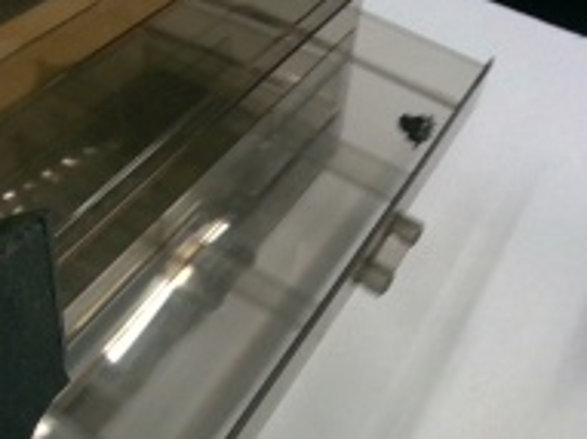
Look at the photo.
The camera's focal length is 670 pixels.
Compute the depth of the small round knob seen at 388,250 in camera coordinates. Round it.
23 centimetres

Please estimate how far the spot at 102,400 lies from the small round knob seen at 388,250. Round it.
13 centimetres

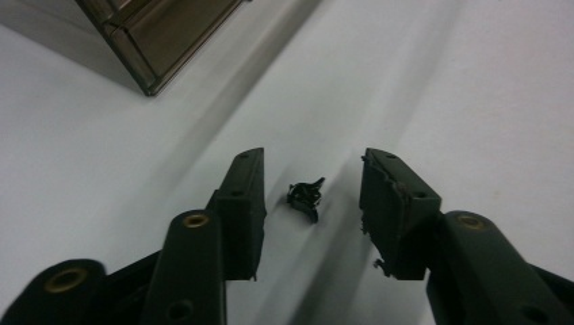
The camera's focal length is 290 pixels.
Compute the depth of the spot at 482,88 in camera coordinates. Round it.
13 centimetres

Please estimate how far the spot at 405,294 lies from the spot at 474,176. Round it.
5 centimetres

